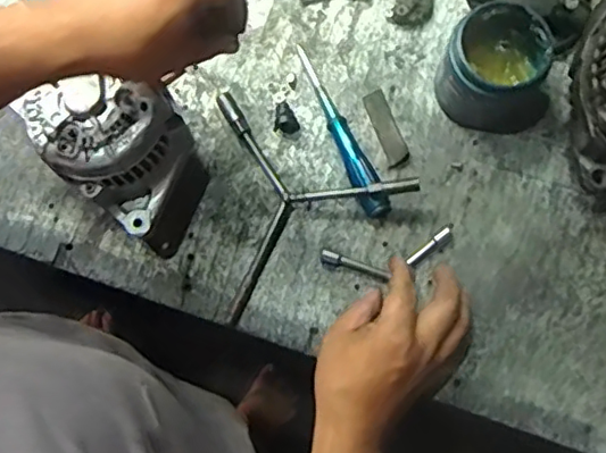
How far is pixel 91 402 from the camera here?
40.0 cm

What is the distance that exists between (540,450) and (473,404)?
4.598ft

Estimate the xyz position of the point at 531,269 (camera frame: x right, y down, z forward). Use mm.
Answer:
(227, 43, 663)

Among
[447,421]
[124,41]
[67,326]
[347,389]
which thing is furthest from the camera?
[447,421]

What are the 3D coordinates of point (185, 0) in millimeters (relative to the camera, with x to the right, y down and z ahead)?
(-81, -157, 451)

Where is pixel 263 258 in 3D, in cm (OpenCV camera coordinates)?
(-4.0, 3.2, 66.2)

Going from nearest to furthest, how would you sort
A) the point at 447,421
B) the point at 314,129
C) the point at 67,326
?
the point at 67,326 < the point at 314,129 < the point at 447,421

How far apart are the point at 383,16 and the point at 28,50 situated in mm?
412

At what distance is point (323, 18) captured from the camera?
2.346 ft

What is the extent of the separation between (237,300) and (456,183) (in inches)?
9.93

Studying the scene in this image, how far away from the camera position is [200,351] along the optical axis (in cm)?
154.9

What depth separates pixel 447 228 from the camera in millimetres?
659

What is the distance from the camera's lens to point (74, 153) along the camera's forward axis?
1.715 feet

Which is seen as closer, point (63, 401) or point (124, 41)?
point (63, 401)

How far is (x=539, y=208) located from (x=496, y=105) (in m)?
0.113

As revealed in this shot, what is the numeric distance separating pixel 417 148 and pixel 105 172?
32.1 centimetres

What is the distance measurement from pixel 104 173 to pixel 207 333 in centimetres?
106.7

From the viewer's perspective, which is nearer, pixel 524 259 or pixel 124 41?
pixel 124 41

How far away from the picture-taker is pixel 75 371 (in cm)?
42.3

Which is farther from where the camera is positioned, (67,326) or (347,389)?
(67,326)

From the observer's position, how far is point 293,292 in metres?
0.659

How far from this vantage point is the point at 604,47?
0.561 m

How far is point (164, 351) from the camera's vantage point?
5.109ft
